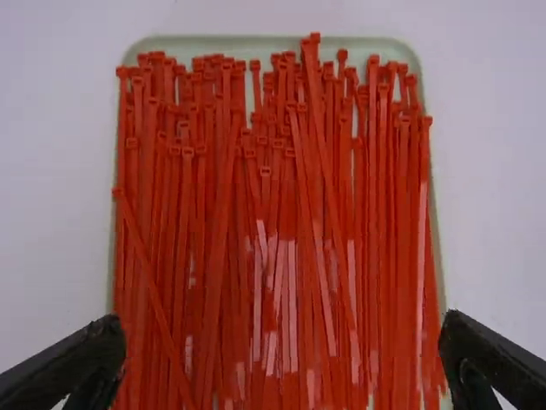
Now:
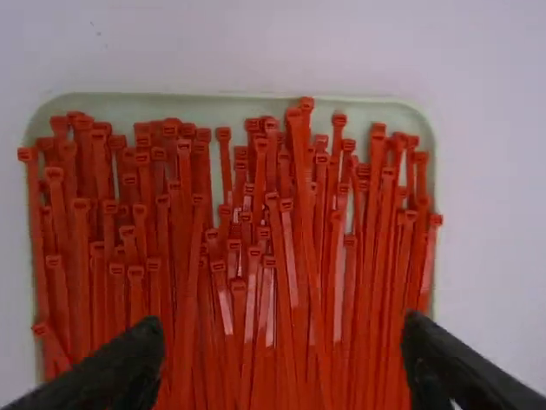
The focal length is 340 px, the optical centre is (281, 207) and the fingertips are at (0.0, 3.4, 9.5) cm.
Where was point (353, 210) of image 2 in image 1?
[358, 120]
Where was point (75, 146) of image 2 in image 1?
[151, 68]
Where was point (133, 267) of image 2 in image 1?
[186, 147]
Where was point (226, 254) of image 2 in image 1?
[256, 147]
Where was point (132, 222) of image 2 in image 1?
[187, 118]
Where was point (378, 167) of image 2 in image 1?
[374, 84]
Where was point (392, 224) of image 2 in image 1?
[390, 127]
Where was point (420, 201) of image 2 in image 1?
[412, 107]
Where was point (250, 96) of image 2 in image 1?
[274, 36]
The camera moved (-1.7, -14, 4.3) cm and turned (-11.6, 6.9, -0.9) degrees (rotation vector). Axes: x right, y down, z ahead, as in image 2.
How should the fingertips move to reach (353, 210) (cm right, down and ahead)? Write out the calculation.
Same point in image 1: (358, 120)
Lens distortion: small
Without the rotation = (358, 120) rotated by (11.6, -6.9, 0.9) degrees = (322, 45)
Disparity in y = 45 − 210 = -165 px
Pixels from centre = 45 − 207 = -162 px
Depth = (focal length × move down − pixels from centre × move ahead) ÷ disparity = (340 × (-14) − (-162) × 4.3) ÷ (-165) = (-4760 − (-696.6)) ÷ (-165) = -4063.4 ÷ (-165) = 24.6 cm
Right of the camera = (x − centre x) × depth ÷ focal length = (353 − 281) × 24.6 ÷ 340 = 5.2 cm
Down from the camera = (y − centre y) × depth ÷ focal length = (210 − 207) × 24.6 ÷ 340 = 0.2 cm
From the fingertips = (right, down, depth) − fingertips = (5.2, 0.2, 24.6) − (0.0, 3.4, 9.5) = (5.2, -3.2, 15.1) cm
Would closing now pinch that exact spot? no
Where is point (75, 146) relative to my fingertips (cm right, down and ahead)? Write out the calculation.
Same point in image 1: (151, 68)
Lens distortion: small
Without the rotation = (151, 68) rotated by (11.6, -6.9, 0.9) degrees = (85, -36)
Disparity in y = -36 − 146 = -182 px
Pixels from centre = -36 − 207 = -243 px
Depth = (focal length × move down − pixels from centre × move ahead) ÷ disparity = (340 × (-14) − (-243) × 4.3) ÷ (-182) = (-4760 − (-1044.9)) ÷ (-182) = -3715.1 ÷ (-182) = 20.4 cm
Right of the camera ≈ -12.6 cm
Down from the camera ≈ -3.7 cm
From the fingertips = (right, down, depth) − fingertips = (-12.6, -3.7, 20.4) − (0.0, 3.4, 9.5) = (-12.6, -7.1, 10.9) cm
Would closing now pinch that exact spot? no
